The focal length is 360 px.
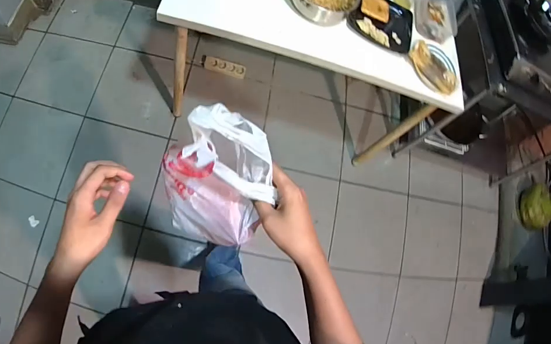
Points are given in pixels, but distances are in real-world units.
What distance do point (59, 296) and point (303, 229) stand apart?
30.1cm

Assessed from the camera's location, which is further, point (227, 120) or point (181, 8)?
point (181, 8)

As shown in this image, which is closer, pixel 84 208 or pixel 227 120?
pixel 84 208

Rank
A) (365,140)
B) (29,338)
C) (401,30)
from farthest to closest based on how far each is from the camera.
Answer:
(365,140)
(401,30)
(29,338)

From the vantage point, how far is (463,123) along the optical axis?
1.64 meters

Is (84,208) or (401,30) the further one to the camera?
(401,30)

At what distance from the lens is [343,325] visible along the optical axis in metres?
0.44

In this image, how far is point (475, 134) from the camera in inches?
66.91

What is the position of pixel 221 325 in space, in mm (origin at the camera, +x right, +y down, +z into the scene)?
(-58, 200, 434)

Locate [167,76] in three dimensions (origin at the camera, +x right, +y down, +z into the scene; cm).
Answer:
(-49.5, -44.4, 157.1)

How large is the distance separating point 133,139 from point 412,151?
4.517 ft

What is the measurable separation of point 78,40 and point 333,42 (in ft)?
4.18

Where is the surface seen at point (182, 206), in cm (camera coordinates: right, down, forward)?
(-13.2, 5.1, 51.1)

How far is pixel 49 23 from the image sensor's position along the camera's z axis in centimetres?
145.5

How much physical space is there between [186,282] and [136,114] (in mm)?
761

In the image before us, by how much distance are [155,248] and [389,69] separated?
42.22 inches

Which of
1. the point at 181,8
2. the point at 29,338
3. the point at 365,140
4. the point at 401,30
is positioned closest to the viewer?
the point at 29,338

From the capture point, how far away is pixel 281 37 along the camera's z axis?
3.060 ft

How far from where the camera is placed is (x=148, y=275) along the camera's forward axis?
133.7cm

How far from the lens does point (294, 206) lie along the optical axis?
45.2cm

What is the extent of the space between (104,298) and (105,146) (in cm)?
65.2

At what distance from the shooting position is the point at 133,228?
1353 millimetres

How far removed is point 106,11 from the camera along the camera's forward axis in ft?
5.13
